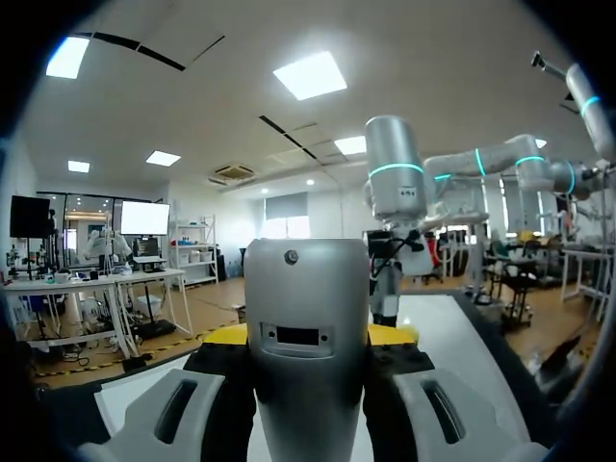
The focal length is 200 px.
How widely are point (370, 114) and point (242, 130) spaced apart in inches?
71.82

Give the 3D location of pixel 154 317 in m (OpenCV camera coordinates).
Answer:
(-2.191, 1.100, 2.035)

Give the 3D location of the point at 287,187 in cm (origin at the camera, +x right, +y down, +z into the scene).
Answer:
(-66.6, -133.6, 523.9)

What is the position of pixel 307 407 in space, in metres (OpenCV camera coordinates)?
(-0.002, 0.074, 0.066)

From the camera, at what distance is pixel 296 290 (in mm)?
73

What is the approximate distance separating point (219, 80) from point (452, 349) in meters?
2.514

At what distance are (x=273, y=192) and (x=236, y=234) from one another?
5.280 ft

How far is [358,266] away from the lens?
0.078 m

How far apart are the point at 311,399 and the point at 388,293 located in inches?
9.30

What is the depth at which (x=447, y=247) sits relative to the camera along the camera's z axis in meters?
3.947

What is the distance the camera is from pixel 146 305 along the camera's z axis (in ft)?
6.474

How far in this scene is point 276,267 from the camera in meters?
0.075

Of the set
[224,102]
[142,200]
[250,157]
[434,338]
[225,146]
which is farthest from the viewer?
[142,200]

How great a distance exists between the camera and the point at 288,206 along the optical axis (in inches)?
222.15

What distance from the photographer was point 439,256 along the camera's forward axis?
4.041 m

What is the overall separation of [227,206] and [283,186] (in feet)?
5.649

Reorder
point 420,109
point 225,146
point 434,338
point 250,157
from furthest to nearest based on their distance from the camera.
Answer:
1. point 250,157
2. point 225,146
3. point 420,109
4. point 434,338

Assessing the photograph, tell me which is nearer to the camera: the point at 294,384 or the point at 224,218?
the point at 294,384

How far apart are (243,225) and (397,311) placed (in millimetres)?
5913

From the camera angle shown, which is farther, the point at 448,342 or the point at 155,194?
the point at 155,194

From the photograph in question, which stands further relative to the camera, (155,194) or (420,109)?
(155,194)

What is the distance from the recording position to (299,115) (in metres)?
2.366

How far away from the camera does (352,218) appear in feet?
16.749
